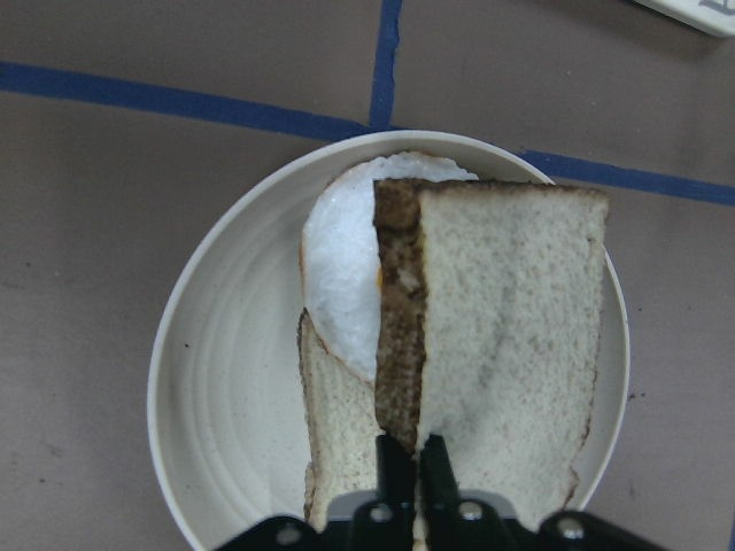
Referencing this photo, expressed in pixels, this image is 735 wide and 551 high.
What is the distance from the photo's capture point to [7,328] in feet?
0.627

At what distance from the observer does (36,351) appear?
0.194 m

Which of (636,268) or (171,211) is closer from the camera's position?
(171,211)

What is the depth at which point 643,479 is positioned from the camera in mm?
280

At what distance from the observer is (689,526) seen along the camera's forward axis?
29.3cm

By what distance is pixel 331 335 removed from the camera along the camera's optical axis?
20.0cm

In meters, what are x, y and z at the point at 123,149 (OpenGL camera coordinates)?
(-0.091, 0.046, -0.197)

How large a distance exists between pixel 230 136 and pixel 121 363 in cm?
9.7

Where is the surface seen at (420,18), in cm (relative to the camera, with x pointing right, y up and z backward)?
(2.1, 10.8, -22.4)

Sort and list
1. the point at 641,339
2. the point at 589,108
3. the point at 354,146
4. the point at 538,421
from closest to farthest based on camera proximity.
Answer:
1. the point at 538,421
2. the point at 354,146
3. the point at 589,108
4. the point at 641,339

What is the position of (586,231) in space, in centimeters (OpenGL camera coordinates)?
(6.8, 1.4, -16.7)

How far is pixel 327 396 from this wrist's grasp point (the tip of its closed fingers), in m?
0.055

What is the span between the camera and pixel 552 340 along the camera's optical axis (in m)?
0.169

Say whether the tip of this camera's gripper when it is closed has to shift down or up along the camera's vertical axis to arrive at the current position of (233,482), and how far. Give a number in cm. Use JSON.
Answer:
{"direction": "down", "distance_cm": 2.4}

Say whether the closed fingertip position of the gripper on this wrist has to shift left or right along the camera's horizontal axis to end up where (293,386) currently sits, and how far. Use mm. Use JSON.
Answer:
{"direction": "left", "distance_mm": 43}

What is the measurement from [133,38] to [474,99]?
138 mm

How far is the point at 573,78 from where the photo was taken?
0.247 m

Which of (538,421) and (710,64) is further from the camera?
(710,64)

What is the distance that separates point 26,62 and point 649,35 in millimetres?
267

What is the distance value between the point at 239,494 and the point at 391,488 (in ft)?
0.353

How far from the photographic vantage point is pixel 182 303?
0.598ft

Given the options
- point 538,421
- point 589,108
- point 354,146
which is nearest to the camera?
point 538,421

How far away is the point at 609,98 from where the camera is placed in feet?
0.830

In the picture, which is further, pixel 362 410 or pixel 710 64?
pixel 710 64

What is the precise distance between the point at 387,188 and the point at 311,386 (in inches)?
3.79

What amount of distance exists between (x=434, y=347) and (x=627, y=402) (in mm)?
178

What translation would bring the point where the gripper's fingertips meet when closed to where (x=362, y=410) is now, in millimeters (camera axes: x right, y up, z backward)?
(-15, 6, -44)
